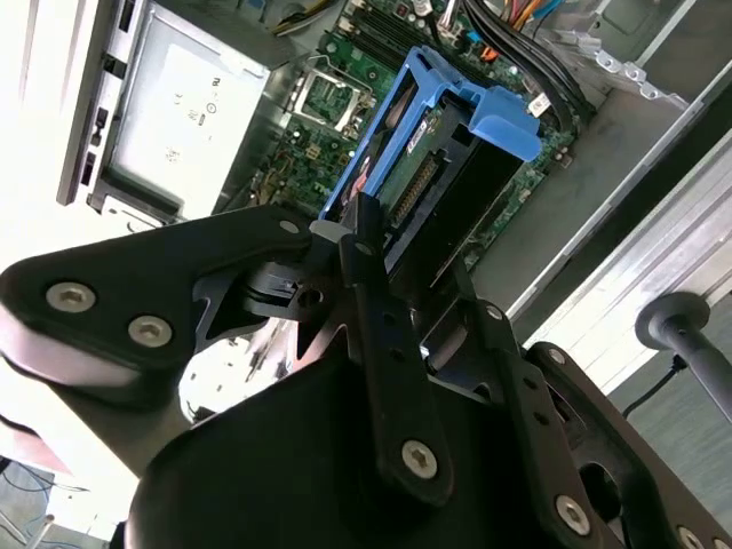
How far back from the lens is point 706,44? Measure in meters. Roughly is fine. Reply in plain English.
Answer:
The depth of point 706,44 is 0.32 meters.
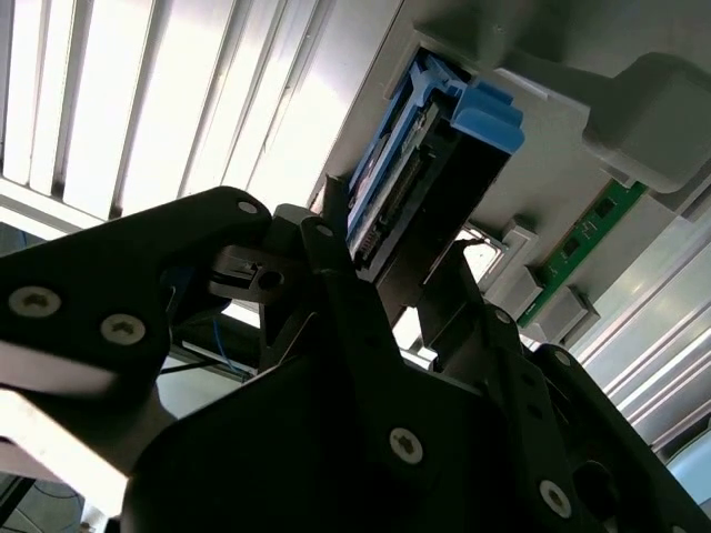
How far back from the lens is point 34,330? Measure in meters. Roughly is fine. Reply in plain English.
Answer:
The depth of point 34,330 is 0.06 meters.
